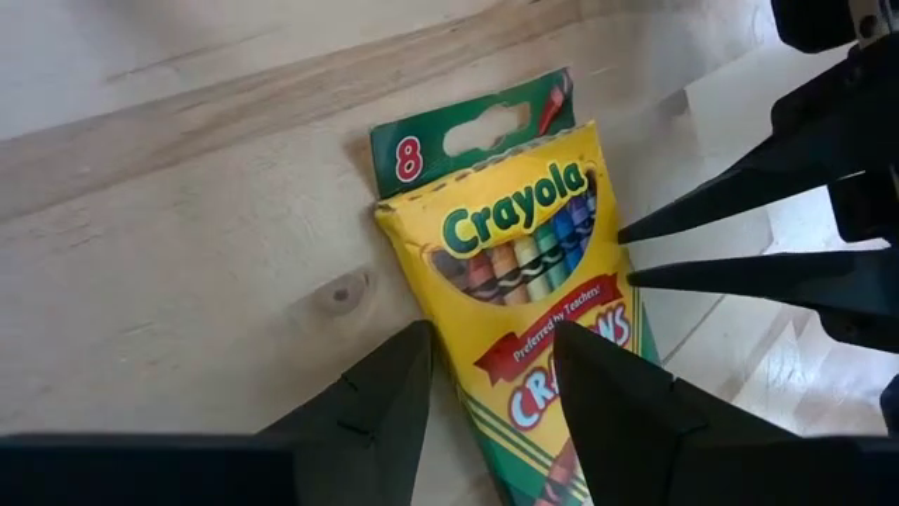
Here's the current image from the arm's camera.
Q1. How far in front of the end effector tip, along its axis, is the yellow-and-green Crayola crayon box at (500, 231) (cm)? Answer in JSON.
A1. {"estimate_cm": 0.8}

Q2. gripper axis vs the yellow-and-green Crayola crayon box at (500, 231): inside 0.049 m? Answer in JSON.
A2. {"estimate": true}

